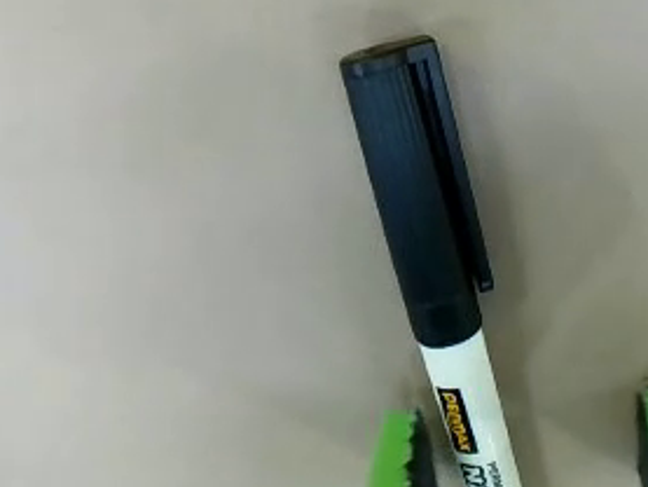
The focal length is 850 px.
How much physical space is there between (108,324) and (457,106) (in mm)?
86

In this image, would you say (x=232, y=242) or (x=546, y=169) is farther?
(x=232, y=242)

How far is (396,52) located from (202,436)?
0.10m

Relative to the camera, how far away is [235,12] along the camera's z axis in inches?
5.55

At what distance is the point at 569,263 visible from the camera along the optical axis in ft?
0.47

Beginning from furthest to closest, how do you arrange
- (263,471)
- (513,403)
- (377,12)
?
(263,471) > (513,403) > (377,12)

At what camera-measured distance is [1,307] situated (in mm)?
181

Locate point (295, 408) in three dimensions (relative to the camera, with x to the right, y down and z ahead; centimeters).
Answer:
(-0.6, 3.3, 16.9)

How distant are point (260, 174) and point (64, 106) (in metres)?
0.04

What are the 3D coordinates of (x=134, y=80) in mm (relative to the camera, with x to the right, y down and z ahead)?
(-35, -29, 151)

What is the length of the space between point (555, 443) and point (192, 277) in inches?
3.03

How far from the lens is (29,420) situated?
19.2cm

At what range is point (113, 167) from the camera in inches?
6.27

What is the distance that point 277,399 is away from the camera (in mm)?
169

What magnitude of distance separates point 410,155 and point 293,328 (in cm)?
4.7

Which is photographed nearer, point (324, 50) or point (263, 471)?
point (324, 50)

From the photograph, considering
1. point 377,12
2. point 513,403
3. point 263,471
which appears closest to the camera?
point 377,12

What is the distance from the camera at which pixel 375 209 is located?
0.484 feet

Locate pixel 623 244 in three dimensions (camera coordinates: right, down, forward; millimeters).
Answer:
(51, 1, 138)

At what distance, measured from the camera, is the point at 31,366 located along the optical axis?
0.18 metres

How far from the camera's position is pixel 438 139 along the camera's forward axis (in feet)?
0.44

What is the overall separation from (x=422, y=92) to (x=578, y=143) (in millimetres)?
28
